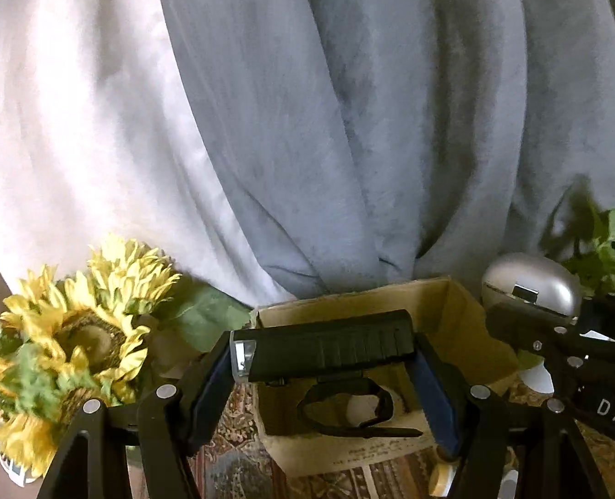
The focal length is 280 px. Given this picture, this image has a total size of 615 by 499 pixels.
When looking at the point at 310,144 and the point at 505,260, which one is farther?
the point at 310,144

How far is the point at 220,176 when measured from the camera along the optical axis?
0.312 meters

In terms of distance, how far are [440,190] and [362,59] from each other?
16.3 centimetres

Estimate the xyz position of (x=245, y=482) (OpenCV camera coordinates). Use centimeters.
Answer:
(-7.7, 27.0, 24.0)

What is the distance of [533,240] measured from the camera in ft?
1.067

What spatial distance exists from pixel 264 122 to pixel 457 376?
0.210m

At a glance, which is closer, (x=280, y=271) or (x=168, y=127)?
(x=168, y=127)

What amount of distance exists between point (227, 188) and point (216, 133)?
0.076 metres

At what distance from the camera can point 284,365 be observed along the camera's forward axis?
0.309 feet

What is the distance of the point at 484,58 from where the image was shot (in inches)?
6.47

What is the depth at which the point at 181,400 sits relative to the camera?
0.229 feet

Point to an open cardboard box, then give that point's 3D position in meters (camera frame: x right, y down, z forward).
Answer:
[459,314], at (0.178, 0.075, 0.290)

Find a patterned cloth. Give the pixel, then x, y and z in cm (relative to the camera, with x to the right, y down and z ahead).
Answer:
(326, 493), at (1.7, 27.0, 22.5)

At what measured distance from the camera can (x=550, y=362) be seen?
0.242ft

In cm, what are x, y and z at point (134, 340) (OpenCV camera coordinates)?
(-12.5, 6.3, 16.6)

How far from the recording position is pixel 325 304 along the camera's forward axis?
0.970ft

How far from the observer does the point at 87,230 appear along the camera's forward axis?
0.811ft

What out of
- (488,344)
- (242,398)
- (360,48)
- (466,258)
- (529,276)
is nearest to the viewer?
(529,276)

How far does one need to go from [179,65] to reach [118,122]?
0.285ft

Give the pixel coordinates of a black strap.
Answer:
(349,410)
